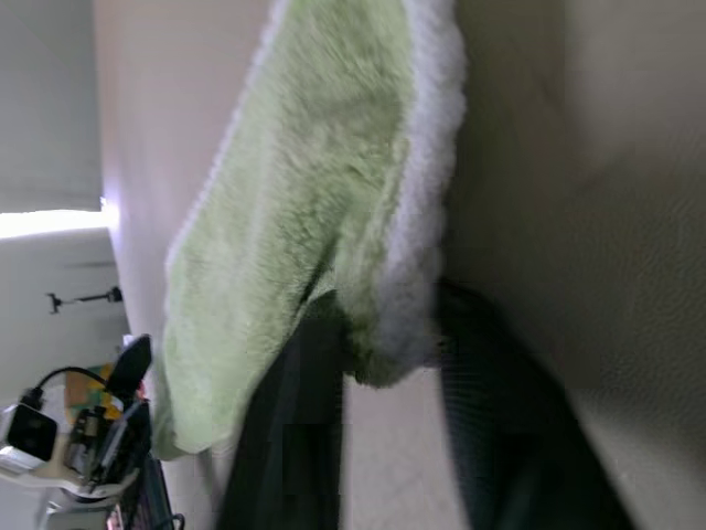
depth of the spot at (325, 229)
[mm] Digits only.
92
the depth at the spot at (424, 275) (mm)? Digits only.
75
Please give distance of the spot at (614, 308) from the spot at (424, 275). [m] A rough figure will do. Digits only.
0.03
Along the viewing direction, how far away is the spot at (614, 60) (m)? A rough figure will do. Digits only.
0.07
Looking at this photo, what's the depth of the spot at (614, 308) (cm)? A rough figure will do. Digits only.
7
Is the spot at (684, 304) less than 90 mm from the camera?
yes
